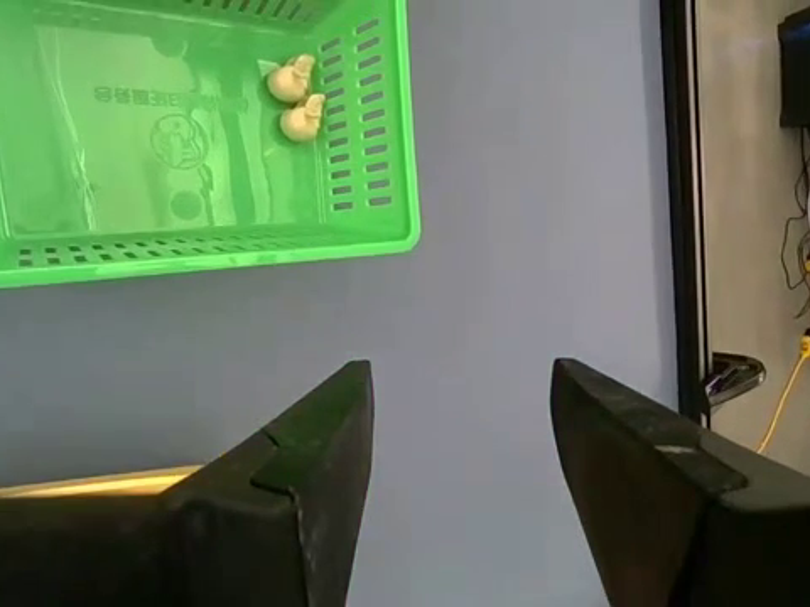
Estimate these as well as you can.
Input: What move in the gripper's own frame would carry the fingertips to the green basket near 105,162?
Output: left by 12.3 cm, then up by 3.3 cm, then forward by 11.3 cm
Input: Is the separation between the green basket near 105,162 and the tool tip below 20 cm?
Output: yes
